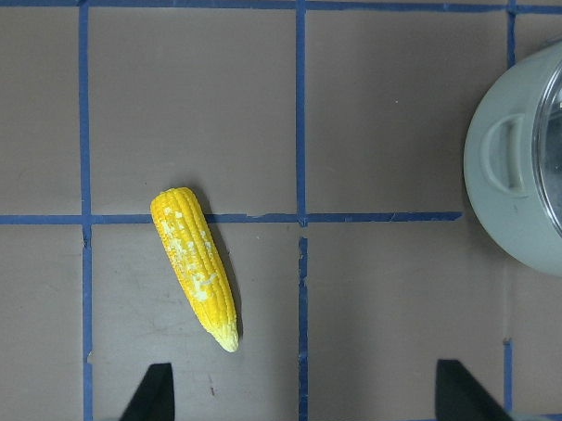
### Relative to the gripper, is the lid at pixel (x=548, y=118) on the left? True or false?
false

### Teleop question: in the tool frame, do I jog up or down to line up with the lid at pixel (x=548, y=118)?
It's up.

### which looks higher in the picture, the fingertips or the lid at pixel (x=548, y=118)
The lid at pixel (x=548, y=118) is higher in the picture.

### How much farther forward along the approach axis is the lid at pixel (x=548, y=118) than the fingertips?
Something like 0.223 meters.

